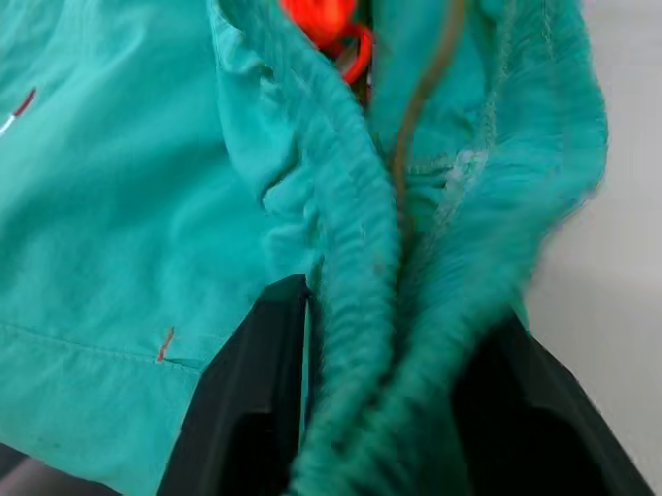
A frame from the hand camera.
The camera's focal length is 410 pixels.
Q1. Does the camera see point (97, 18) at a greater distance than point (497, 177)? (yes/no)
A1. yes

Q2. the depth at point (160, 78)? Give it in m. Use a full sentence.
A2. The distance between the lens and point (160, 78) is 0.128 m.

Q3. Need depth of point (159, 310) from the camera. Give it in m. Use a full sentence.
A3. The depth of point (159, 310) is 0.109 m.

Q4. From this vantage point, how far off is point (24, 319)? Give it in m. Use a full sentence.
A4. Along the camera's viewing axis, point (24, 319) is 0.113 m out.

Q5. Tell me the distance from the camera to point (512, 168). Give it in m. Use a full sentence.
A5. Point (512, 168) lies at roughly 0.089 m from the camera.

